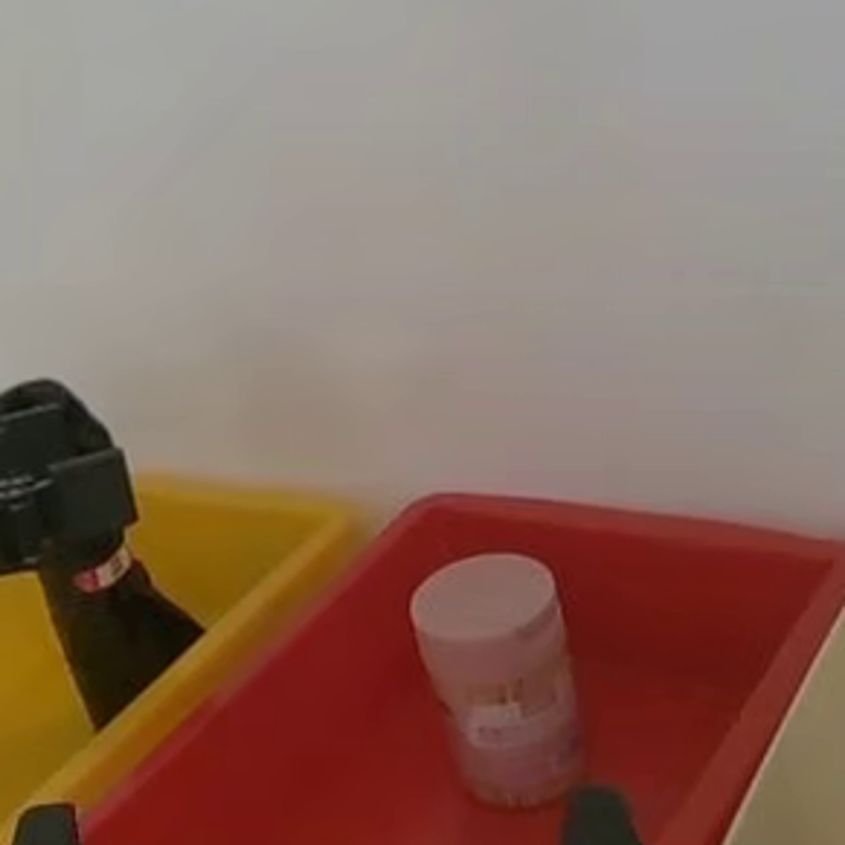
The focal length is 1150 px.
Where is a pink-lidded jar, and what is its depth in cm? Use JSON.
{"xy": [486, 614], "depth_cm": 37.8}
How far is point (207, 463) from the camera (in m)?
0.560
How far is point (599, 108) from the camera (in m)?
0.360
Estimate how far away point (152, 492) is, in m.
0.562
